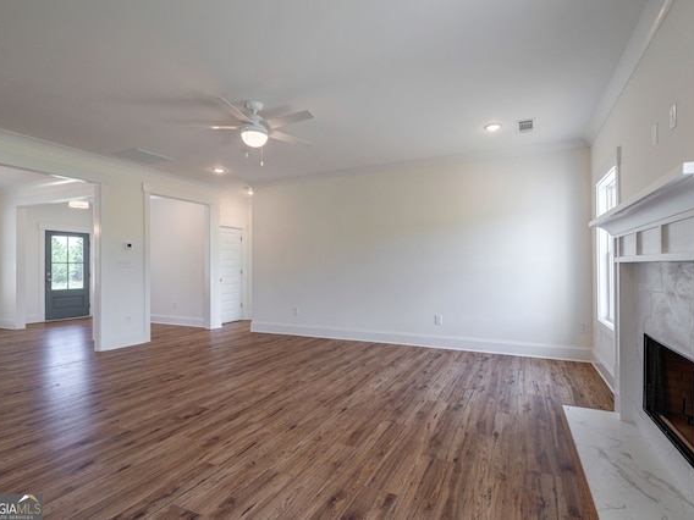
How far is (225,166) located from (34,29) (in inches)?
123

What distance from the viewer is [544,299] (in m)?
4.38

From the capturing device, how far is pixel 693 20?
1.69m

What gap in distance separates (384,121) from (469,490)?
10.8 feet

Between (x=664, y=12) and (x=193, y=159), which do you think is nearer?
(x=664, y=12)

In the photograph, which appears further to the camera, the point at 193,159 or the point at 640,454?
the point at 193,159

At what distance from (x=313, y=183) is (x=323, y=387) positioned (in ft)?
11.9

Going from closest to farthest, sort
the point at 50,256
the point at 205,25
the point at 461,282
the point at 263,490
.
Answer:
the point at 263,490
the point at 205,25
the point at 461,282
the point at 50,256

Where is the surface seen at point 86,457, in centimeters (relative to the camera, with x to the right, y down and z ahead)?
(-165, 125, 222)

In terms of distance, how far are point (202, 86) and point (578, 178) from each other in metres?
4.33

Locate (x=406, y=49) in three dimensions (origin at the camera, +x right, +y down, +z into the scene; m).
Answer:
(0.42, -1.50, 2.45)

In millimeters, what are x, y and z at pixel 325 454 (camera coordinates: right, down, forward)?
(-135, 1244, 2209)

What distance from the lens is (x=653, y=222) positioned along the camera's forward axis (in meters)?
1.79

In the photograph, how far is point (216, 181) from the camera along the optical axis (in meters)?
6.42

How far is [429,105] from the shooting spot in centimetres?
331

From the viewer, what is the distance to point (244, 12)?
84.0 inches

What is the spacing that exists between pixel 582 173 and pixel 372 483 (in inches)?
169

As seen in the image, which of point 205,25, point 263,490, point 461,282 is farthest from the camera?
point 461,282

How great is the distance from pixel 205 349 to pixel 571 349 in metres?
4.91

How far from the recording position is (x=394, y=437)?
242 centimetres

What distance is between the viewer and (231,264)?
7621 millimetres

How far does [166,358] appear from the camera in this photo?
462 centimetres

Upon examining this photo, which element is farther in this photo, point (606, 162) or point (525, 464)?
point (606, 162)
